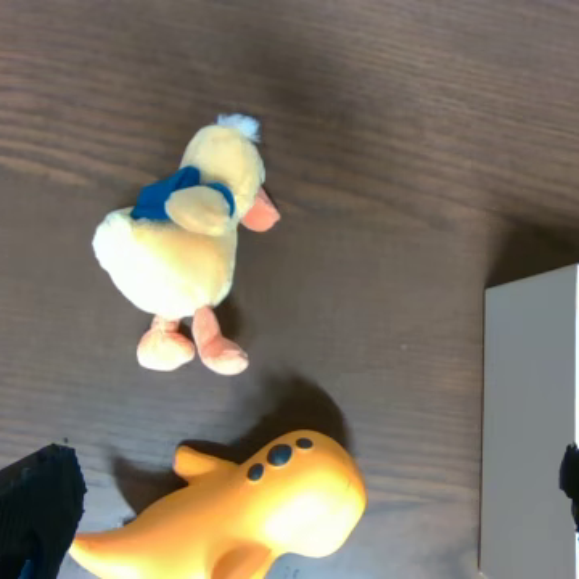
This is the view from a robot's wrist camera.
**If the plush duck at <164, 242> were turned to face away from the yellow toy at <279, 505>, which way would it face in the image, right or left?**
left

**Suppose the yellow toy at <279, 505> stays put and the plush duck at <164, 242> is blown away from it. Would the plush duck at <164, 242> drift to the right in the photo?**
no

**Suppose you tipped the photo onto its side so its top edge faced right. Which of the yellow toy at <279, 505> or the plush duck at <164, 242> would sit nearer the right edge?**
the plush duck

